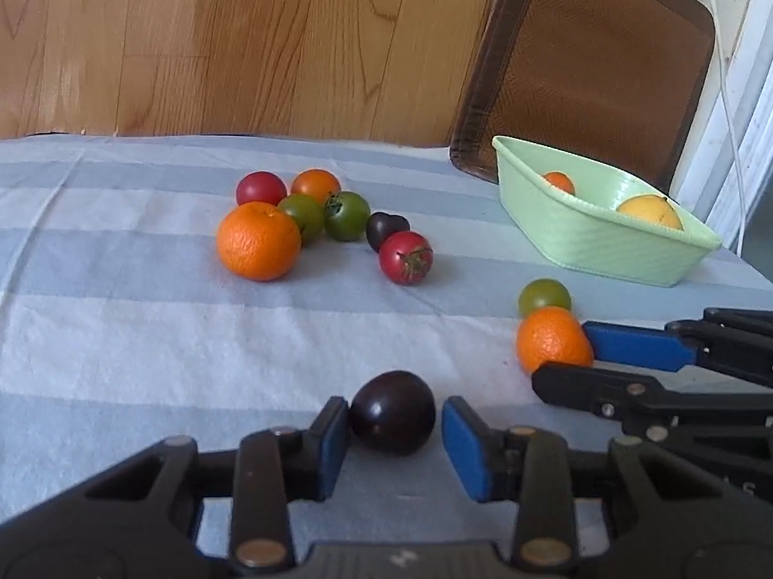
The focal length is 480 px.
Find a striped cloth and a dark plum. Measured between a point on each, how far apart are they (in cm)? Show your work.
Striped cloth: at (69, 318), depth: about 16.9 cm
Dark plum: at (393, 412), depth: about 14.5 cm
Offset in the image plane: about 14.1 cm
Depth offset = 16.9 - 14.5 = 2.4 cm
Distance = sqrt(offset in the image plane^2 + depth offset^2) = sqrt(14.1^2 + 2.4^2) = 14.3 cm
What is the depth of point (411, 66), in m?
0.458
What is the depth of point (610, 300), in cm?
30.0
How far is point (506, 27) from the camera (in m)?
0.440
